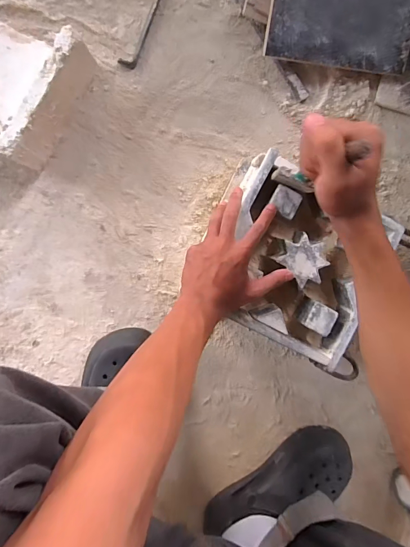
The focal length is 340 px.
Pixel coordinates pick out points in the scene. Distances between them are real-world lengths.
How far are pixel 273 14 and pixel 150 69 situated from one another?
21.7 centimetres

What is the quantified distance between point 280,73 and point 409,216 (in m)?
0.35

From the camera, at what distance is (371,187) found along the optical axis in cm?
28.0

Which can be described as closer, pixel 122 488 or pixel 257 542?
pixel 122 488

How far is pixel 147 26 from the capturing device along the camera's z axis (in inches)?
20.41

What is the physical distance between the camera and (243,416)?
0.64 metres

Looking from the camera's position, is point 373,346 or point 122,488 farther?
point 373,346

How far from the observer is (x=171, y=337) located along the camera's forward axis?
33.2cm

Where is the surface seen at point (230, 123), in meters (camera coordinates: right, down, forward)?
(0.044, -0.262, 0.565)

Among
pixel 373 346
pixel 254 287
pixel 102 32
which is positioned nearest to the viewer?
pixel 373 346

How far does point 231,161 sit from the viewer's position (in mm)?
572

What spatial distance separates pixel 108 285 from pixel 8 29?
1.333 feet

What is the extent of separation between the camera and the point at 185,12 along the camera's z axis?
20.47 inches

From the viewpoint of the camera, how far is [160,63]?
1.743 ft

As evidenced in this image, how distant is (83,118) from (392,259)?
0.50m

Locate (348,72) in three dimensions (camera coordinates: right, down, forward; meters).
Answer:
(0.252, -0.353, 0.551)

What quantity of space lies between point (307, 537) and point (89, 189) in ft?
1.94

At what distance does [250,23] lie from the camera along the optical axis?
525 millimetres

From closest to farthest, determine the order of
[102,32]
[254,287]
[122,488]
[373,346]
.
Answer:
[122,488] → [373,346] → [254,287] → [102,32]

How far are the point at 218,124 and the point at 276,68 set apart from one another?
141 millimetres

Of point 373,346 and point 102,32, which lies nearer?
point 373,346

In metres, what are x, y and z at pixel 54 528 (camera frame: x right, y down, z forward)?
(-0.072, 0.121, 0.189)

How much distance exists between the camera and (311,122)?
0.843 feet
